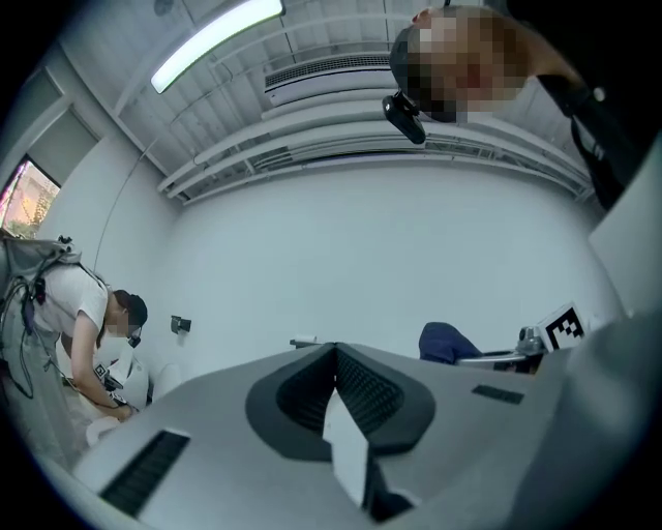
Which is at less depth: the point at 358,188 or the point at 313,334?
The point at 313,334

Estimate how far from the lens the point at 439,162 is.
1085 millimetres

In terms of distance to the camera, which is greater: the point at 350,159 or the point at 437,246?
The point at 350,159

